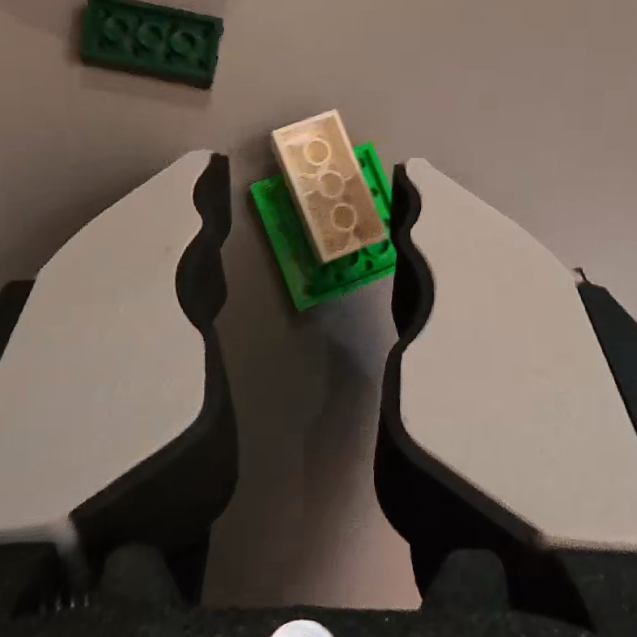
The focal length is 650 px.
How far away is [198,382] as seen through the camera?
7.9 centimetres

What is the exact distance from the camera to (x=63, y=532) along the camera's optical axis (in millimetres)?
66

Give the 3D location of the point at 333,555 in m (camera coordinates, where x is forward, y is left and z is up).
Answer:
(0.161, -0.003, -0.052)

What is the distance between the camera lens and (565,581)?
65 mm

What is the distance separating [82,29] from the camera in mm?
144

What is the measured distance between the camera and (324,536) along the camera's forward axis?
0.527 ft

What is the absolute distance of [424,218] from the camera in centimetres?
10.5

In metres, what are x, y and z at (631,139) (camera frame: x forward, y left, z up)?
(0.173, -0.085, 0.050)

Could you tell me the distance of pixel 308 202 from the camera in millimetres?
146

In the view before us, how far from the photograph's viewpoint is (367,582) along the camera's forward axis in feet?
0.53

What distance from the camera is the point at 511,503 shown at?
0.07m

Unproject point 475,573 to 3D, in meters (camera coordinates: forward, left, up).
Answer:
(0.063, -0.014, -0.022)
